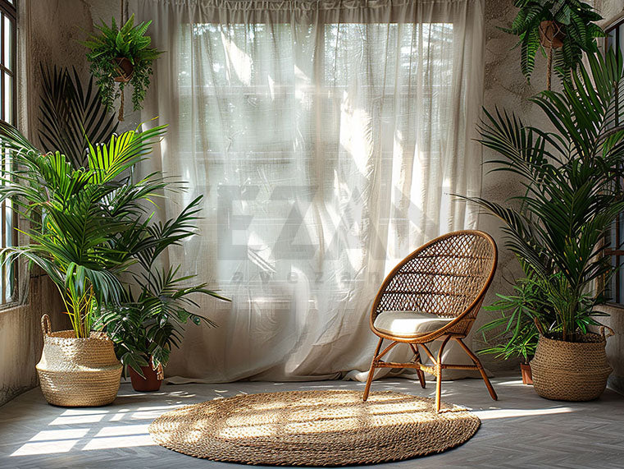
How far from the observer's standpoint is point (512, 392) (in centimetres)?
381

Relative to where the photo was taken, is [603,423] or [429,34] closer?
[603,423]

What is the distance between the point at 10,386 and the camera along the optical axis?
11.7 ft

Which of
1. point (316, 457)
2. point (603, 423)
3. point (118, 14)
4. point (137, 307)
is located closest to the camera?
point (316, 457)

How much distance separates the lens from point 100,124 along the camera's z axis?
4.22 m

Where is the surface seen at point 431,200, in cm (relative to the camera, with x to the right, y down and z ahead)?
(80, -23, 432)

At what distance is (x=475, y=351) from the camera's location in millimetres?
4460

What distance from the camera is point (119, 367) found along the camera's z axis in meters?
3.49

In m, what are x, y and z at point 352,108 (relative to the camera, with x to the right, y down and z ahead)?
(0.27, -0.84, 4.33)

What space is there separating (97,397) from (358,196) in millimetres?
2027

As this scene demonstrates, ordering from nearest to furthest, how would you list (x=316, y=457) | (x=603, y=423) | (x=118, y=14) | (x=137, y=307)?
1. (x=316, y=457)
2. (x=603, y=423)
3. (x=137, y=307)
4. (x=118, y=14)

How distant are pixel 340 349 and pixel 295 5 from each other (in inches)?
90.5

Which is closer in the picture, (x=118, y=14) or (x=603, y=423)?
(x=603, y=423)

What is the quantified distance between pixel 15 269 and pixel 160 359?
3.30 ft

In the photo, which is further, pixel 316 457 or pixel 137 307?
pixel 137 307

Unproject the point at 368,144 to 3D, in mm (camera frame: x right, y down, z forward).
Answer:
(376, -594, 4319)

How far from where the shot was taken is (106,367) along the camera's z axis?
3.44 meters

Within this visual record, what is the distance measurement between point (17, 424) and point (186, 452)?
0.99 metres

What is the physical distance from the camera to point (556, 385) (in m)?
3.53

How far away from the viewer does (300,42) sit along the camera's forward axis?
431 centimetres

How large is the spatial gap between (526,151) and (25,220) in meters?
2.94

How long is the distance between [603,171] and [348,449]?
1.94 meters

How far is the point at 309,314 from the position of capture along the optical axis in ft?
14.1
